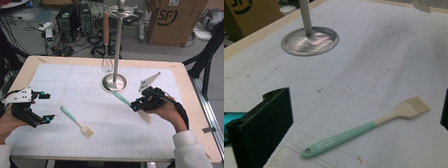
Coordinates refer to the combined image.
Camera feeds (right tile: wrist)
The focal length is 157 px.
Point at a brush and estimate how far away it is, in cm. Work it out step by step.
Pixel: (364, 130)
Endpoints: (303, 150), (425, 102)
Apparent size = √((425 - 303)² + (150 - 102)²) = 131 px
Physical size ≈ 20.1 cm
Distance = focal length × physical size / apparent size = 157 × 20.1 / 131 = 24.1 cm
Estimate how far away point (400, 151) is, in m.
0.206
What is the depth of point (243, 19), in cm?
135.5
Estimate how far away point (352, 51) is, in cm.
37.3
